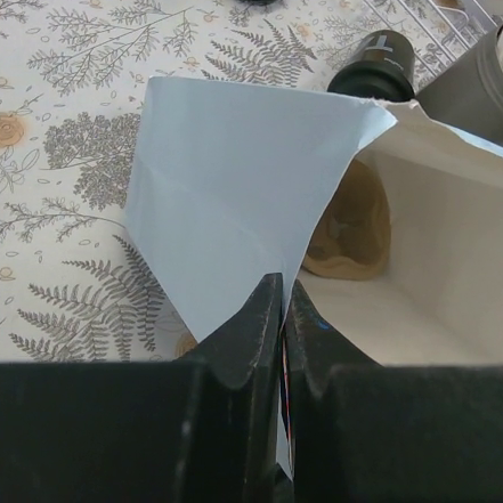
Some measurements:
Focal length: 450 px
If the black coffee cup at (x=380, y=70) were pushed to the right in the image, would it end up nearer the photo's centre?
No
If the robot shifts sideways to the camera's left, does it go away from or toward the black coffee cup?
Away from
